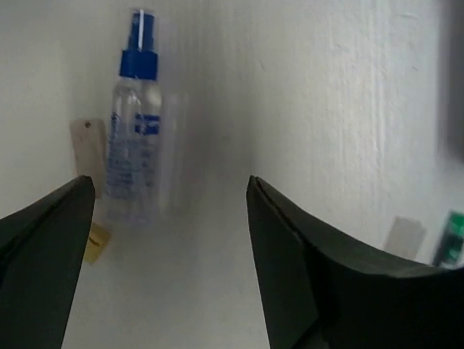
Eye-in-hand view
[INFO] blue-capped glue bottle (x, y): [135, 136]
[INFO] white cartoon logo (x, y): Can't see any white cartoon logo.
